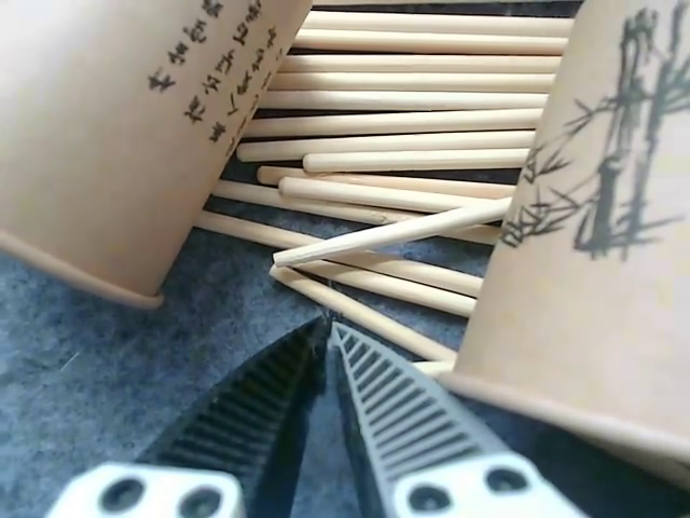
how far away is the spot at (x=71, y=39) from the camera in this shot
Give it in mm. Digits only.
86
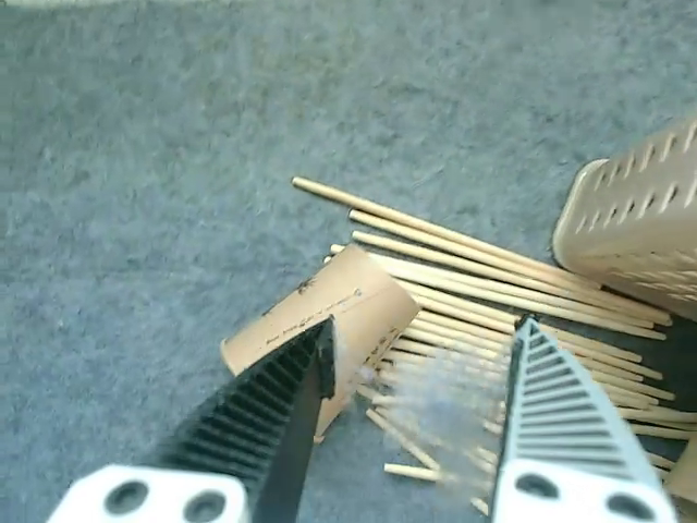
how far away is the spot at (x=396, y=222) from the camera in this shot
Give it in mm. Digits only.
294
